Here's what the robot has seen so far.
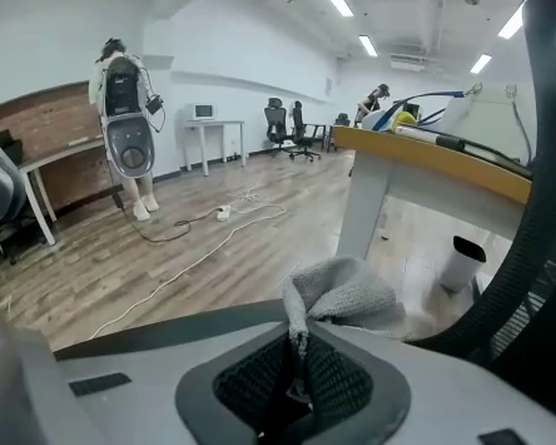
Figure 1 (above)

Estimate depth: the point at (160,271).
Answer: It's 1.03 meters away.
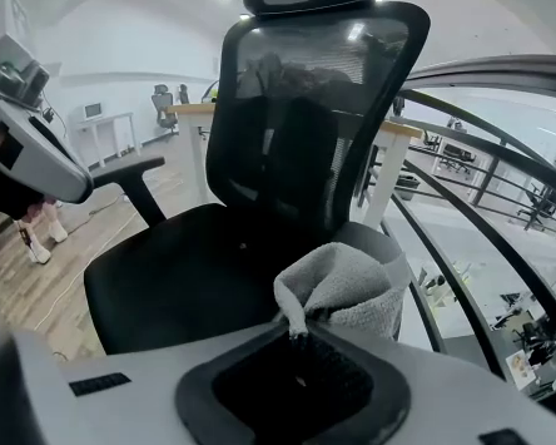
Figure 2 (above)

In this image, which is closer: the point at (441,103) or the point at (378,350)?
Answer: The point at (378,350) is in front.
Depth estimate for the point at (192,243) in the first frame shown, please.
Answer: The depth is 1.27 meters.
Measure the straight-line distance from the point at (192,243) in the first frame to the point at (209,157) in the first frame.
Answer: Approximately 2.27 meters.
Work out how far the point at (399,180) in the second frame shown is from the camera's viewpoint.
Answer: That's 1.45 meters.
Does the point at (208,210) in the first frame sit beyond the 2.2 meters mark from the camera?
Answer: no
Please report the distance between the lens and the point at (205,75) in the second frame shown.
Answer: I'd estimate 4.30 meters.
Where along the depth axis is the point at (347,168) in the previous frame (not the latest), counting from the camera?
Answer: Estimated at 3.25 meters.
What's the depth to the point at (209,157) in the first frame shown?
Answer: Depth: 3.08 meters.
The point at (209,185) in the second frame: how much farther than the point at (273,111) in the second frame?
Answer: It's 0.21 meters farther away.
